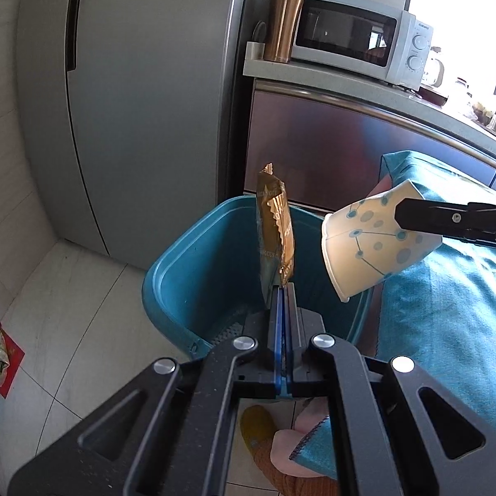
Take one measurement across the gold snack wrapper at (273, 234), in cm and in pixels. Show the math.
Physical span ≈ 1.9 cm
Opposite edges: (258, 236), (293, 233)
Span in pixels = sqrt((293 - 258)^2 + (236 - 233)^2) = 35 px
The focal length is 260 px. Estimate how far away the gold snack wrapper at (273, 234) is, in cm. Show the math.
Depth = focal length * physical span / span in pixels = 260 * 1.9 / 35 = 14.1 cm
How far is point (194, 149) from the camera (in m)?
0.57
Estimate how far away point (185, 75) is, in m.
0.45
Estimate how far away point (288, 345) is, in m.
0.08
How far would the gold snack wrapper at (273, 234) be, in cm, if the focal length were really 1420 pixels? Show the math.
Depth = focal length * physical span / span in pixels = 1420 * 1.9 / 35 = 77.1 cm
